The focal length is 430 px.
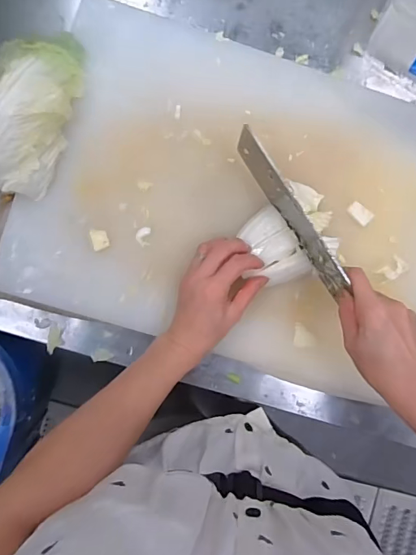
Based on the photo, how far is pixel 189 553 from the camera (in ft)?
0.801

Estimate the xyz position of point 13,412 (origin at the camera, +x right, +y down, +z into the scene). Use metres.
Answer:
(-0.206, 0.143, 0.482)

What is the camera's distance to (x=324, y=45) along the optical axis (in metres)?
0.520

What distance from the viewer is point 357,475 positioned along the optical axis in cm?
129.9

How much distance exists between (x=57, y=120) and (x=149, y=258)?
0.567 feet

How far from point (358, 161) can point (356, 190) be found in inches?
1.42

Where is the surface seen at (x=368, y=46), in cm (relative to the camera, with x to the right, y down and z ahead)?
(19.7, -28.5, 51.4)

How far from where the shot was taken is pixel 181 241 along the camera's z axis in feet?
1.628

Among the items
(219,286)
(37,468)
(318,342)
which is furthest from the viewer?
(318,342)

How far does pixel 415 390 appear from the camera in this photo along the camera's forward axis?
34.7 cm

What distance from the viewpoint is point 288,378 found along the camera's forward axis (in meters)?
0.492

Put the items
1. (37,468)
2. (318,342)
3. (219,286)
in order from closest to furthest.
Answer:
(37,468) < (219,286) < (318,342)

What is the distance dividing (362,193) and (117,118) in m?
0.291

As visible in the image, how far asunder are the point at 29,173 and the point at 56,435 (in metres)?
0.270

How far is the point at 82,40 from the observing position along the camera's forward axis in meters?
0.499

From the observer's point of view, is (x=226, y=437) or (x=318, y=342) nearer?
(x=226, y=437)

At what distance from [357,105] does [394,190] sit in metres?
0.111

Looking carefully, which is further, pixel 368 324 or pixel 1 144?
pixel 1 144

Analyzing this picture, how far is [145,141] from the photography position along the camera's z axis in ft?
1.599

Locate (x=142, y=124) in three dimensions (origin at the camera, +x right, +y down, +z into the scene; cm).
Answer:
(-7.3, -17.2, 48.7)

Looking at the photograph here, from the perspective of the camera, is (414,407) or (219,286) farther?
(219,286)

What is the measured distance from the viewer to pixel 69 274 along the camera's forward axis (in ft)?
1.612

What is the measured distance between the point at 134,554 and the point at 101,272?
1.000 feet
